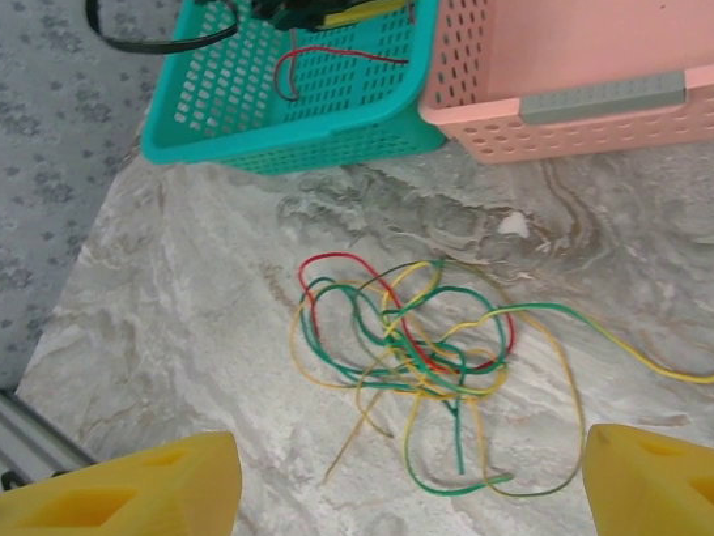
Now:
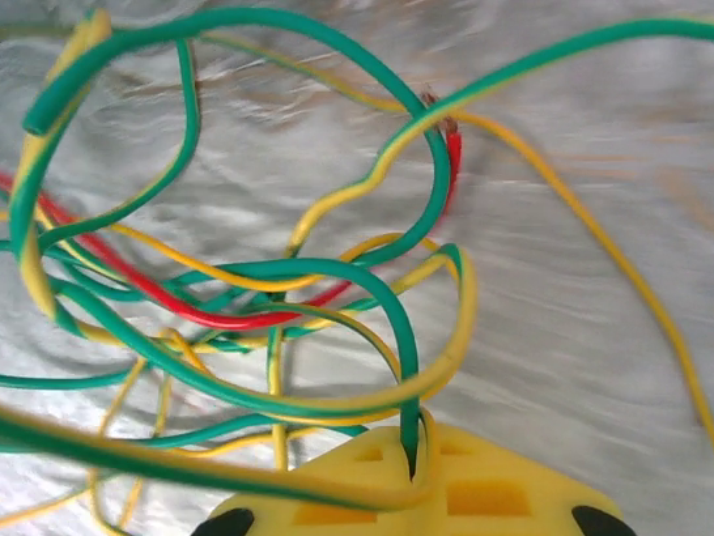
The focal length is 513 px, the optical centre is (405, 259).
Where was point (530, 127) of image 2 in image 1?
[597, 306]
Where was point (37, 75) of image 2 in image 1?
[411, 247]
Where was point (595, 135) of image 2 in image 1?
[620, 313]
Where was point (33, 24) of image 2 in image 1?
[415, 228]
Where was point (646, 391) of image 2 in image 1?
[623, 408]
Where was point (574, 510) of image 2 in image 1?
on the gripper
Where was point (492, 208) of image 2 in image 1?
[578, 332]
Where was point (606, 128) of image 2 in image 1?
[624, 312]
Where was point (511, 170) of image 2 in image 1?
[588, 320]
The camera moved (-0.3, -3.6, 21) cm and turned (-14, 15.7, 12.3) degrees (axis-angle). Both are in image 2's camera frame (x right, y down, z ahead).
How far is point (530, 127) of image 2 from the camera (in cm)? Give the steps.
In image 1: (597, 306)
Lens distortion: small
Corrected for the turn = (597, 306) rotated by (14, -15.7, -12.3) degrees = (442, 155)
Disparity in x = 442 - 530 = -88 px
Pixels from centre = 442 - 405 = 37 px
Depth = (focal length × move right - pixels from centre × move ahead) / disparity = (513 × (-0.3) - 37 × 21) / (-88) = (-153.9 - 777) / (-88) = -930.9 / (-88) = 10.6 cm
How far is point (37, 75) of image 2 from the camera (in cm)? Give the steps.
In image 1: (411, 247)
Lens distortion: small
Corrected for the turn = (411, 247) rotated by (14, -15.7, -12.3) degrees = (248, 130)
Disparity in x = 248 - 37 = 211 px
Pixels from centre = 248 - 405 = -157 px
Depth = (focal length × move right - pixels from centre × move ahead) / disparity = (513 × (-0.3) - (-157) × 21) / 211 = (-153.9 - (-3297)) / 211 = 3143.1 / 211 = 14.9 cm
